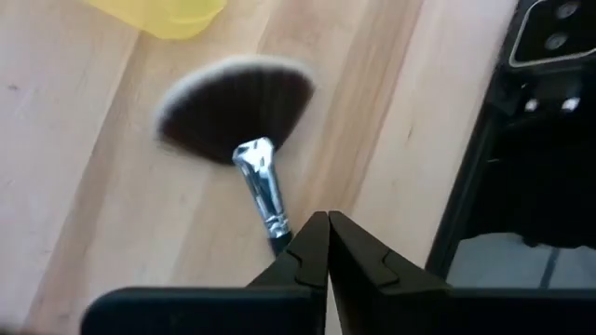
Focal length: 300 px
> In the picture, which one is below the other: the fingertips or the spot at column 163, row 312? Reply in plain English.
The spot at column 163, row 312 appears below the fingertips in the picture.
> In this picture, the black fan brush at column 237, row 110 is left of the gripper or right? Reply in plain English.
My answer: left.
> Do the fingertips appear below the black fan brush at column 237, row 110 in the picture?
Yes.
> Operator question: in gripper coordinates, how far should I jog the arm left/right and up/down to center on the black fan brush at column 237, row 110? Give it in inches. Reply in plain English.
Move the gripper 1.5 inches left and 1.4 inches up.
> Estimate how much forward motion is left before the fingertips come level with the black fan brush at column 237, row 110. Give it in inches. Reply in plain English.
Close to 1.6 inches.
